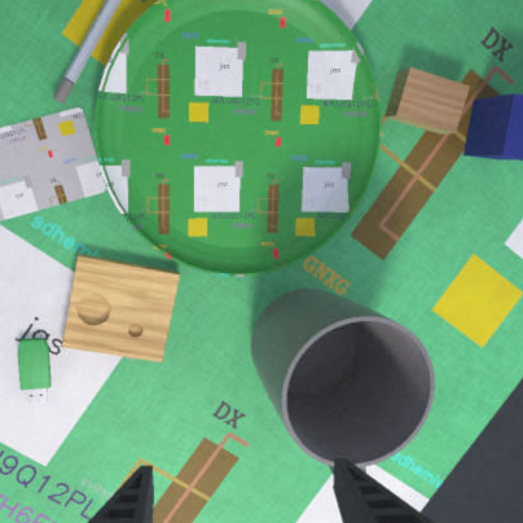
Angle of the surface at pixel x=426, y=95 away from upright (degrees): 90
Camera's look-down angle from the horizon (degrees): 73
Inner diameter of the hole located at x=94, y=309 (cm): 2
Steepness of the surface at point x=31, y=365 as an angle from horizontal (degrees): 0
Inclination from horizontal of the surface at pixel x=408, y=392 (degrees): 89
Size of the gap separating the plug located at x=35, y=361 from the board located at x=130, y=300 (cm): 1
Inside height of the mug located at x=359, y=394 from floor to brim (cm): 9
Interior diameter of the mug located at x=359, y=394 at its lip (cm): 8
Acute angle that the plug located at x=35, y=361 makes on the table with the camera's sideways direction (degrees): 90
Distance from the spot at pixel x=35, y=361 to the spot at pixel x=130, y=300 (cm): 7
